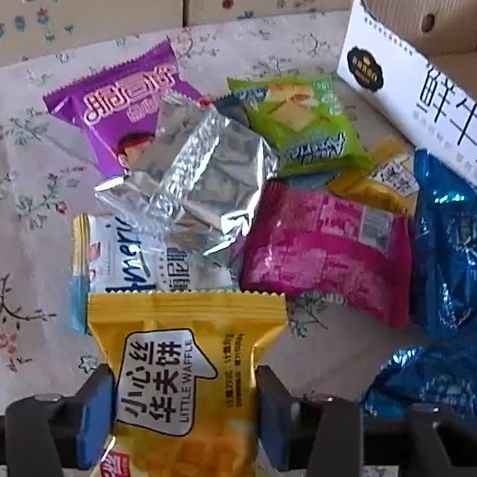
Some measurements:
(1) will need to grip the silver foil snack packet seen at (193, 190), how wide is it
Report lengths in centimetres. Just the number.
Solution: 6
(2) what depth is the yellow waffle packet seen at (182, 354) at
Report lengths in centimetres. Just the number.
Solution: 14
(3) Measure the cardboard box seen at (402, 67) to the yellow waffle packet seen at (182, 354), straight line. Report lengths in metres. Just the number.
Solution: 0.26
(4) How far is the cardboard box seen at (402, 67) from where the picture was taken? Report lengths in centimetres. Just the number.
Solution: 28
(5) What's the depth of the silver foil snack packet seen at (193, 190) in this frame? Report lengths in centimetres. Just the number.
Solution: 21
